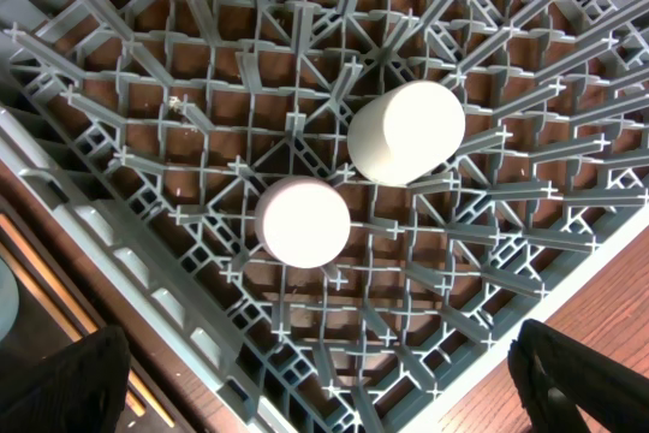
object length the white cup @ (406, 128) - 3.6 inches
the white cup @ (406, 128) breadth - 2.4 inches
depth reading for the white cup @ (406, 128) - 10.1 inches
